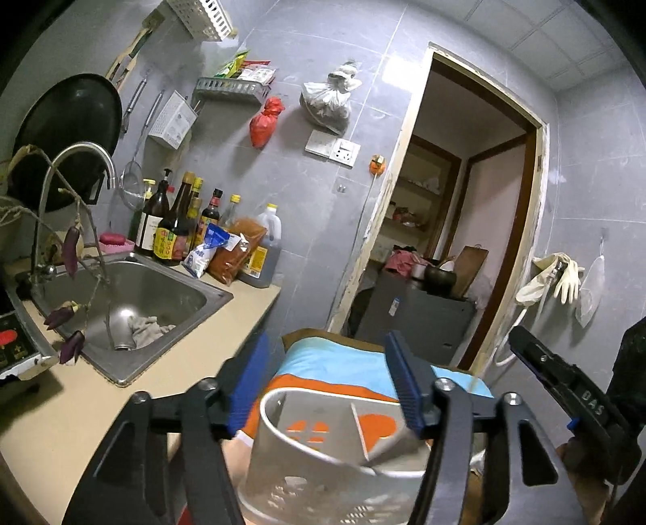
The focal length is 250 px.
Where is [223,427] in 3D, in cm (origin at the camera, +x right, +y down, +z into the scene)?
(-3.1, 4.8, 6.2)

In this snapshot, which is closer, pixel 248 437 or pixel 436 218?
pixel 248 437

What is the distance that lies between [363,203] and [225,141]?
53.7cm

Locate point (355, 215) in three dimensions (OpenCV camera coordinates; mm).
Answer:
(102, -188, 803)

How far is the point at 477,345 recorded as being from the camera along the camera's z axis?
0.975 metres

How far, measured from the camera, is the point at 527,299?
742mm

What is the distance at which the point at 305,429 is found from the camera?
0.529 ft

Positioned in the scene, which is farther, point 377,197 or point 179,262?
point 377,197

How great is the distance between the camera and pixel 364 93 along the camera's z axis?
722mm

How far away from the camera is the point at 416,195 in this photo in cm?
209.7

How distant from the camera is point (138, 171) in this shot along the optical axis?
0.553 metres

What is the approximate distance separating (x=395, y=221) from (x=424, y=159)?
0.691m

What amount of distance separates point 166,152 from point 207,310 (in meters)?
0.602

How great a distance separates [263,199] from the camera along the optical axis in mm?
783

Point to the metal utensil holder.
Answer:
(323,456)

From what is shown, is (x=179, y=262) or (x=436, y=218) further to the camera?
(x=436, y=218)

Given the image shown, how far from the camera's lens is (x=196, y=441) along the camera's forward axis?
0.050m

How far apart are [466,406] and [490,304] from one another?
1184 millimetres
